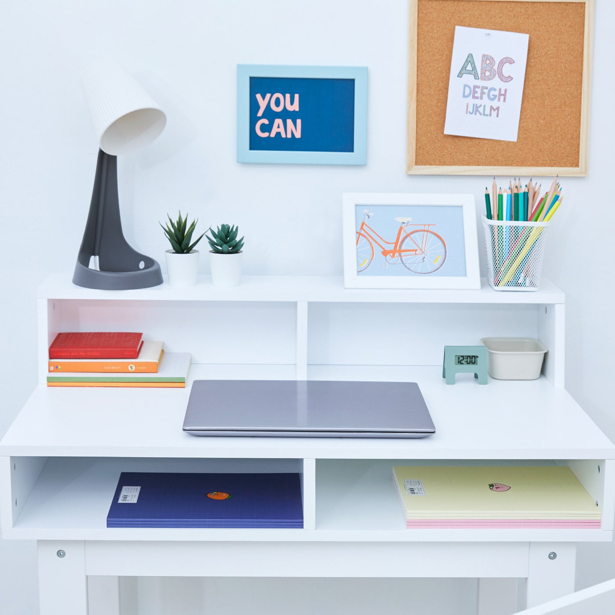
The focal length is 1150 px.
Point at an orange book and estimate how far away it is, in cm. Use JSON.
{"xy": [123, 384], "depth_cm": 175.4}
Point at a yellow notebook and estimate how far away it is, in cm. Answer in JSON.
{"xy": [493, 493], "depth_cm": 164.0}
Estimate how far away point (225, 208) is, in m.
1.85
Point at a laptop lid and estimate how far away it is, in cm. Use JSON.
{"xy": [307, 407], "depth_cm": 165.4}
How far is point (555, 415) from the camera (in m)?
1.67
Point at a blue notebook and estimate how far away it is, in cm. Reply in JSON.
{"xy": [207, 501], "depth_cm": 164.3}
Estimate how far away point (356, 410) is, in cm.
164.3
